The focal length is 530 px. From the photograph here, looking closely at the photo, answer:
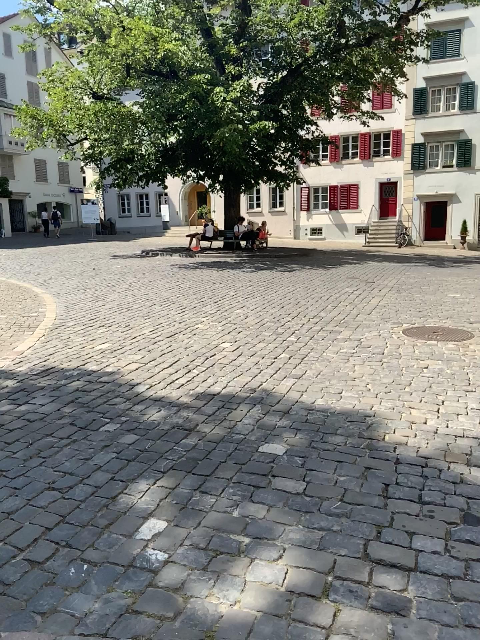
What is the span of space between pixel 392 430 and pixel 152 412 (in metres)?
1.73

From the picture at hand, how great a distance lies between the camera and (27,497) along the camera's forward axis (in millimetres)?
2834

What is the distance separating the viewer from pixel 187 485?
293 cm

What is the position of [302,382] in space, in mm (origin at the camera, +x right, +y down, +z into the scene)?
(527, 551, 4566)

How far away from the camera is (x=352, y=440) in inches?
136

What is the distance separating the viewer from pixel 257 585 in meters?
2.14

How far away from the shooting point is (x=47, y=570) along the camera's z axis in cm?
227

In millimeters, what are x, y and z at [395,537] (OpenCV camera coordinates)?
(700, 997, 2424)

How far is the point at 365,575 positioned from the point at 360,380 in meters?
2.50

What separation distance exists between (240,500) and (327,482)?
51 centimetres

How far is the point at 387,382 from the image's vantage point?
4496 mm

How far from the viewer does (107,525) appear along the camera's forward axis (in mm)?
2578

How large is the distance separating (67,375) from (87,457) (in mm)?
1782

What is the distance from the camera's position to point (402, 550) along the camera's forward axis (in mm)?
2338

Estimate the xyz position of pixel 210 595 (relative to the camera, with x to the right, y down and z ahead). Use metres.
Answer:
(-0.12, 1.08, 2.08)

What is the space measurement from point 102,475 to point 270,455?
3.27 ft

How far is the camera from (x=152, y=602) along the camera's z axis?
2055mm
